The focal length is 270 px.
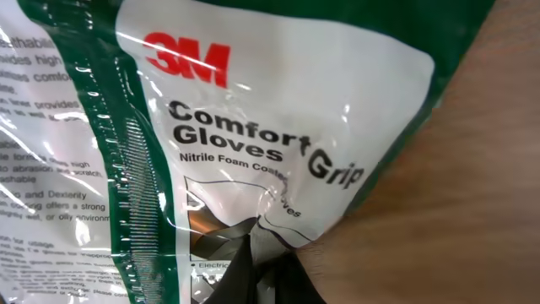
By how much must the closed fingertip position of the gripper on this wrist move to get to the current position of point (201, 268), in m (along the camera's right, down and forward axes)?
(-0.023, 0.006, 0.000)

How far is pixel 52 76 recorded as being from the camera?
67 mm

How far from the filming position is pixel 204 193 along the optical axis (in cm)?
7.8

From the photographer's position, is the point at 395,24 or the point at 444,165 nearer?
the point at 395,24

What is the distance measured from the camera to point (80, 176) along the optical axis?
3.21 inches

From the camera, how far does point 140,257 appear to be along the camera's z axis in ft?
0.32

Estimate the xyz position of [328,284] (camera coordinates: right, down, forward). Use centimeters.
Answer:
(2.4, 5.2, 10.6)

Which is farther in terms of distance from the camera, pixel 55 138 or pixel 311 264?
pixel 311 264

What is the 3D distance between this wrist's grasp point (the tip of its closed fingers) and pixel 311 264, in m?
0.02

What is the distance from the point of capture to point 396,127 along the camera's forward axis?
2.70 inches

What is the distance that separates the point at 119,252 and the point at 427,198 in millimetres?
103

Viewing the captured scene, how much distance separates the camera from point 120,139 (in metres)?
0.07

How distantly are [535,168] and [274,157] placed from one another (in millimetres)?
71

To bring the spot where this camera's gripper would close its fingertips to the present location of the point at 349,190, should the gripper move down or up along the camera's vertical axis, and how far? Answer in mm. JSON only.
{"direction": "up", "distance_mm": 24}

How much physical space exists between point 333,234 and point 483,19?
2.83 inches

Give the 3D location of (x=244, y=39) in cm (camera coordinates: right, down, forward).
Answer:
(-0.5, -2.3, 5.6)

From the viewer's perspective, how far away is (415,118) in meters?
0.07

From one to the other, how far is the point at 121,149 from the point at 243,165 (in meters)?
0.04

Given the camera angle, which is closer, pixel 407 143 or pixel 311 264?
pixel 407 143

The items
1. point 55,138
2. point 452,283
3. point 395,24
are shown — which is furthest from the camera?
point 452,283

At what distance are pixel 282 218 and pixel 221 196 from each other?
0.060 ft

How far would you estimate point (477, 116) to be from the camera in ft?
0.23

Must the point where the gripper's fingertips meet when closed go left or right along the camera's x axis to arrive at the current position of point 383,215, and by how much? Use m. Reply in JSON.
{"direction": "right", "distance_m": 0.038}

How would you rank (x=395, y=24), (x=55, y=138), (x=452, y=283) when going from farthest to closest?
(x=452, y=283)
(x=55, y=138)
(x=395, y=24)

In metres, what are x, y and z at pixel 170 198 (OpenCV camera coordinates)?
(-0.029, 0.014, 0.082)

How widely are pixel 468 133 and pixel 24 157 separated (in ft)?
0.41

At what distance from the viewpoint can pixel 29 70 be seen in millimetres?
66
